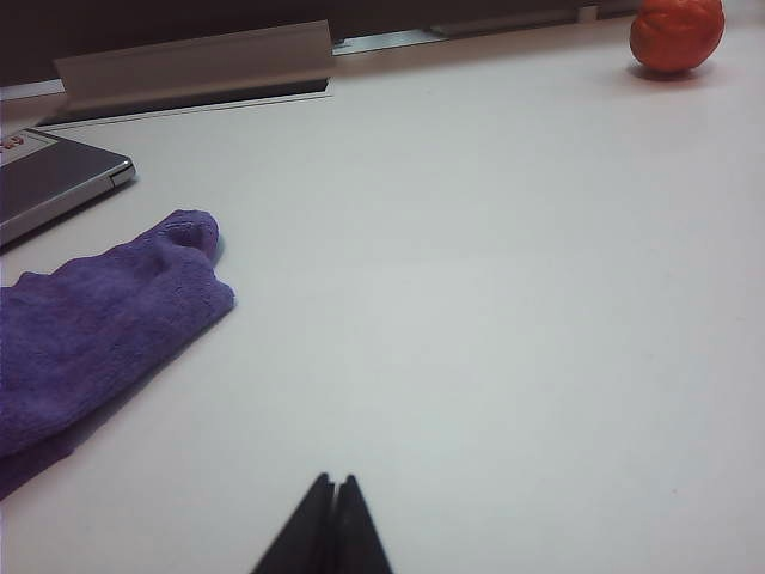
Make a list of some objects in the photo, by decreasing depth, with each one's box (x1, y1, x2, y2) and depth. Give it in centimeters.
- orange pumpkin: [630, 0, 724, 73], 51.0 cm
- purple cloth: [0, 210, 233, 500], 31.5 cm

